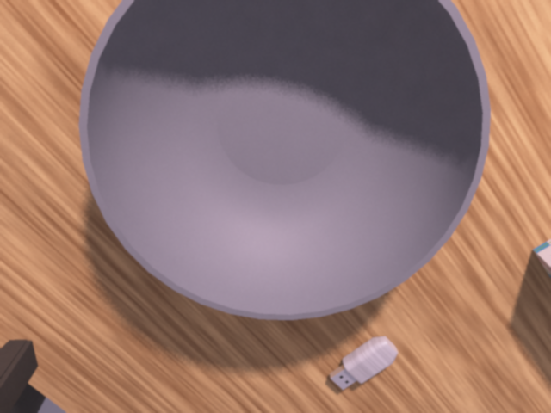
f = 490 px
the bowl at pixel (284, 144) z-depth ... 0.24 meters
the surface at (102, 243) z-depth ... 0.26 meters
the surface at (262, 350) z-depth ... 0.29 meters
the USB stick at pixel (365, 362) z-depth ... 0.28 meters
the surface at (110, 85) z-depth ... 0.19 meters
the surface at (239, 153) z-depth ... 0.24 meters
